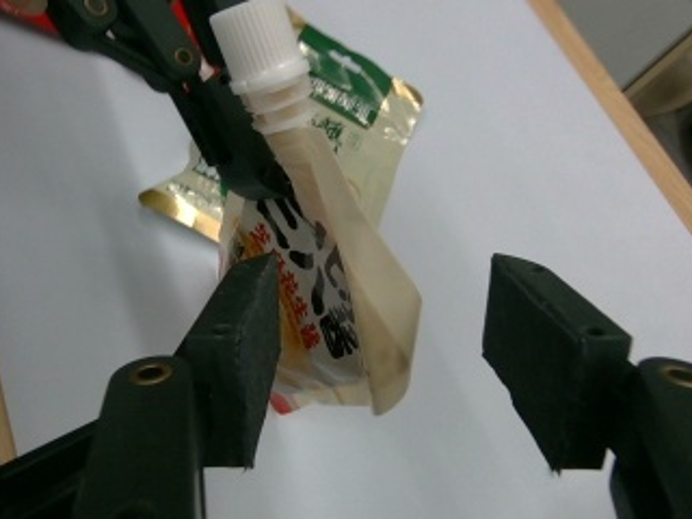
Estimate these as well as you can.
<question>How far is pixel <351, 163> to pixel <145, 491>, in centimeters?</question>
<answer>26.9 cm</answer>
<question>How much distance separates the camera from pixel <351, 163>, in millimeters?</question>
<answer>301 mm</answer>
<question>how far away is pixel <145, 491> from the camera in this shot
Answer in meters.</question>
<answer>0.047 m</answer>
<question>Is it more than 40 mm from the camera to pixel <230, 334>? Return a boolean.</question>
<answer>true</answer>
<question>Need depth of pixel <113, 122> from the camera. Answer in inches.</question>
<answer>10.4 in</answer>
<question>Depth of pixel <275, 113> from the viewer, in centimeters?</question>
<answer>10.7 cm</answer>
